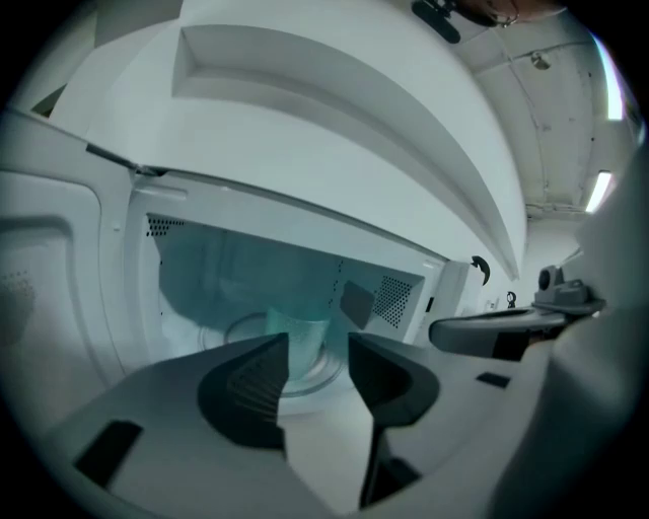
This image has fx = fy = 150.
The point at (310, 120) is farther from the camera than the point at (251, 191) by 9.9 inches.
The point at (365, 189) is farther from the camera than the point at (275, 222) by 13.2 inches.
The point at (386, 169) is farther from the camera than the point at (458, 287) by 11.6 inches.
Measured in 3D, the distance from the point at (406, 130) to the point at (458, 287) is 22.8 inches.
Between the point at (365, 189) and the point at (310, 120), the distance is 10.3 inches.
The direct distance between the point at (251, 191) and the point at (275, 222) works out to 1.1 inches.
Looking through the camera, the point at (406, 130) is about 16.4 inches away.
